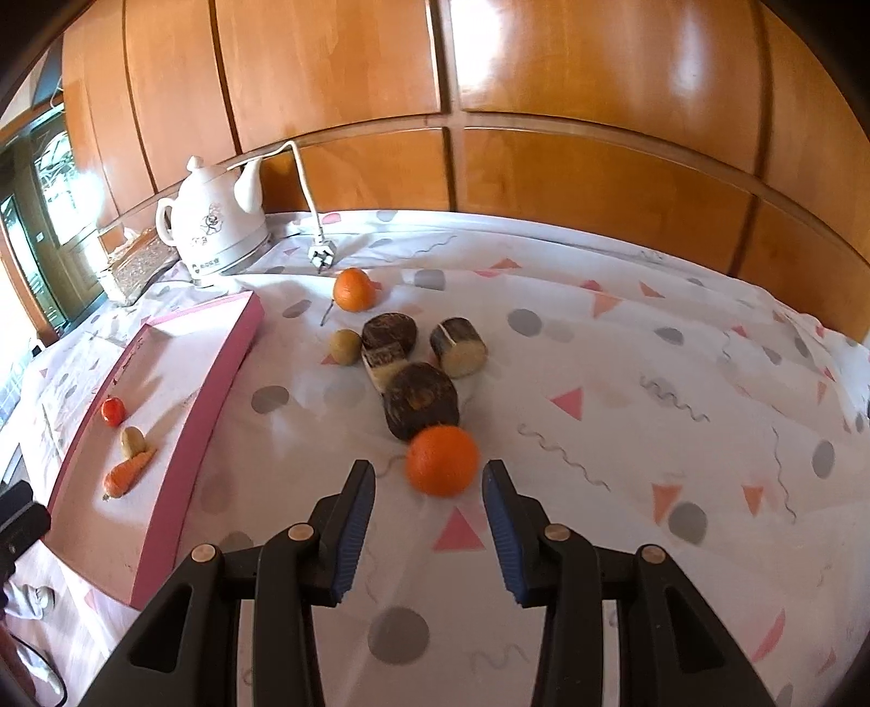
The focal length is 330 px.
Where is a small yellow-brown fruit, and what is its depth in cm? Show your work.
Pixel: (345, 345)
Opposite edges: (345, 329), (345, 365)
Size in pixels = 365 - 329 = 36 px
Actual size ~ 2.8 cm
Distance from the camera = focal length * actual size / size in pixels = 330 * 2.8 / 36 = 25.7 cm
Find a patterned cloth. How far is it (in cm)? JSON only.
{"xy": [625, 380], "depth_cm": 22.4}
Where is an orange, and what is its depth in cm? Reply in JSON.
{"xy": [442, 459], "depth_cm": 16.3}
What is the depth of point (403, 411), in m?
0.196
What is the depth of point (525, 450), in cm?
19.5
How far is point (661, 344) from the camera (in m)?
0.239
